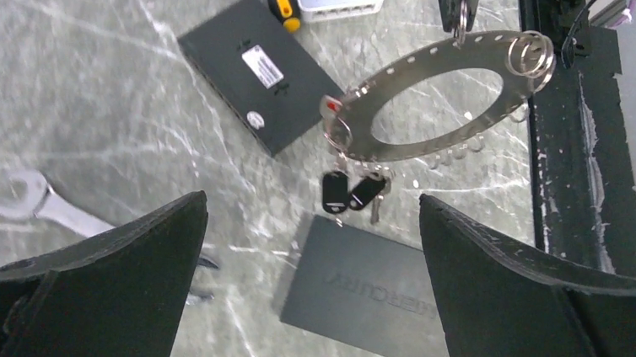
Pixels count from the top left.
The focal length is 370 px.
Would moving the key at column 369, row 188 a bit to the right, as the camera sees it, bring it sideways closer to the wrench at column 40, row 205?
No
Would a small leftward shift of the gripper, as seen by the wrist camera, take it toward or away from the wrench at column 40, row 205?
Toward
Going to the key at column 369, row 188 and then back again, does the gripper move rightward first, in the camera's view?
Yes
